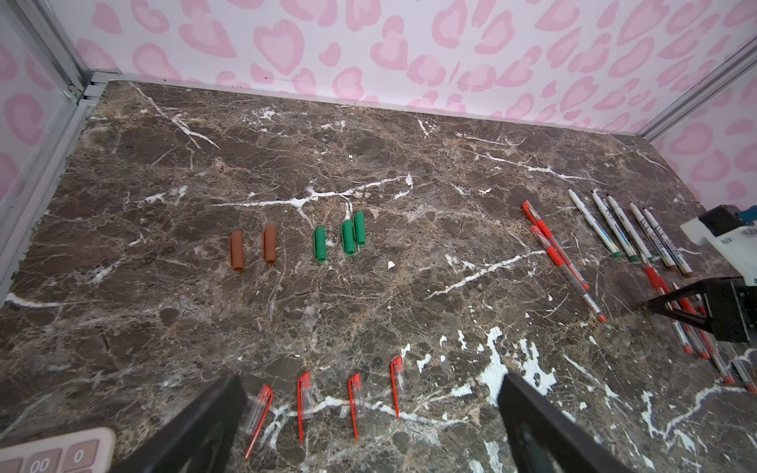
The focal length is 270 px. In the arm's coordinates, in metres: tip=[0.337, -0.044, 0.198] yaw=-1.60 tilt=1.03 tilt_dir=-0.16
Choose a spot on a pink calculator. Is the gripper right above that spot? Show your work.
Pink calculator: at (80, 452)
Going straight down, the gripper lands at: (322, 403)
Gap right in the image: about -0.173 m
Gap up in the image: about -0.029 m
Image right, in the arm's axes = (cos(yaw), sin(yaw)) = (cos(-1.60), sin(-1.60)) = (-0.029, -1.000)
Image up, in the arm's axes = (-sin(yaw), cos(yaw)) = (1.000, -0.029)
Move = gap right * image right + gap up * image up = -0.173 * (-0.029, -1.000) + (-0.029) * (1.000, -0.029) = (-0.024, 0.174) m
Goal = tip + move = (0.337, -0.044) + (-0.024, 0.174) = (0.313, 0.130) m
Length of the move = sqrt((-0.024)^2 + 0.174^2) = 0.176 m
Lined up (within 0.02 m)? 0.176 >= 0.02, so no
